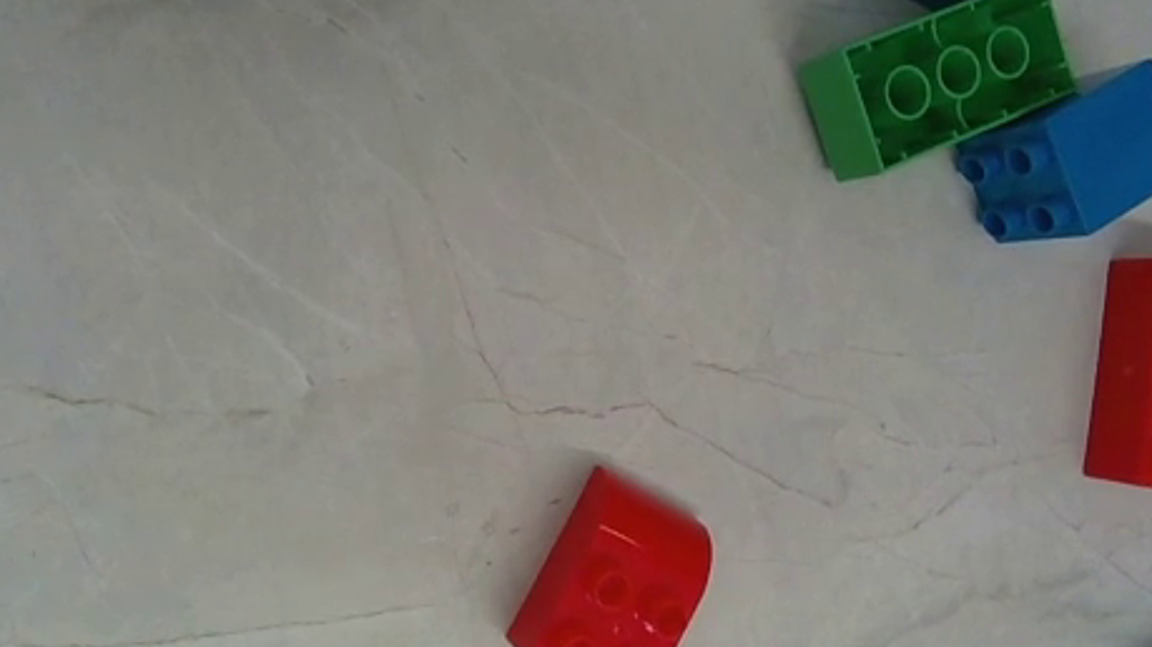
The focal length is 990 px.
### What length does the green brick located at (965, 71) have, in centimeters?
7

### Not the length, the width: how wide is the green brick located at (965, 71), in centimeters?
3

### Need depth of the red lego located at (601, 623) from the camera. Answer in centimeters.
22

